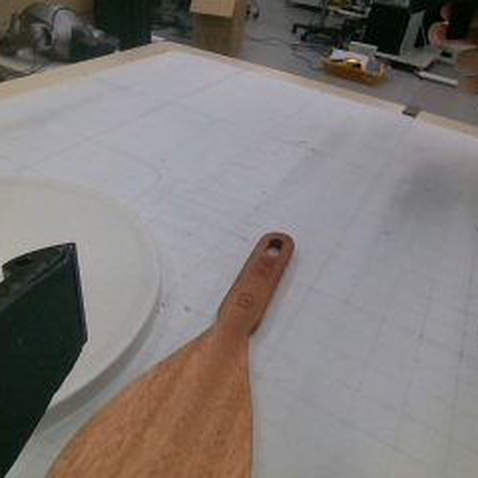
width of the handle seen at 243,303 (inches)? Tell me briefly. I'd estimate 0.9 inches.
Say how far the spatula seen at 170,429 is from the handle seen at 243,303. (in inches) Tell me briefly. Just about 3.3 inches.
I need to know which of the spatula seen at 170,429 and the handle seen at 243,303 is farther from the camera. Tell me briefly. Looks like the handle.
